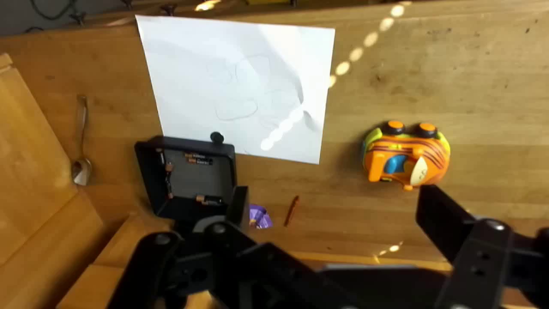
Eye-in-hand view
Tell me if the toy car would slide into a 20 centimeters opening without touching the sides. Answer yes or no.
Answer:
Yes
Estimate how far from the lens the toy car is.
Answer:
44.3 centimeters
